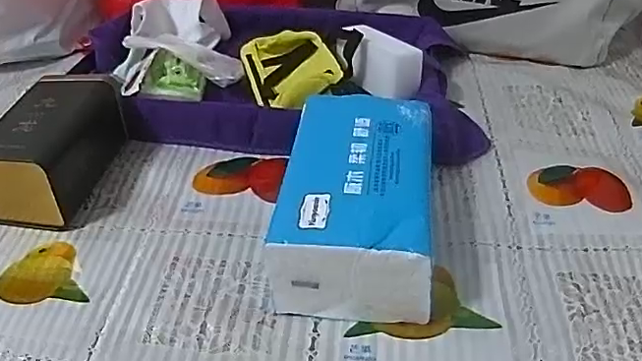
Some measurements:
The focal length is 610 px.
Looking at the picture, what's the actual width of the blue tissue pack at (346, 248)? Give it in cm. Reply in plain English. The physical width of the blue tissue pack at (346, 248) comes out to 8.5 cm.
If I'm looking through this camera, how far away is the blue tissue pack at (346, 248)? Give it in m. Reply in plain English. The blue tissue pack at (346, 248) is at a depth of 0.308 m.
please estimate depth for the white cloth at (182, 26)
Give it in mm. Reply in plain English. The white cloth at (182, 26) lies at roughly 598 mm from the camera.
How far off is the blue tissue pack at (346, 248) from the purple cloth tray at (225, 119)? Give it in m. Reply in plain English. From the purple cloth tray at (225, 119) to the blue tissue pack at (346, 248) it is 0.198 m.
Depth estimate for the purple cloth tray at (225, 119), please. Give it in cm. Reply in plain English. Measured from the camera, the purple cloth tray at (225, 119) is 46.8 cm away.
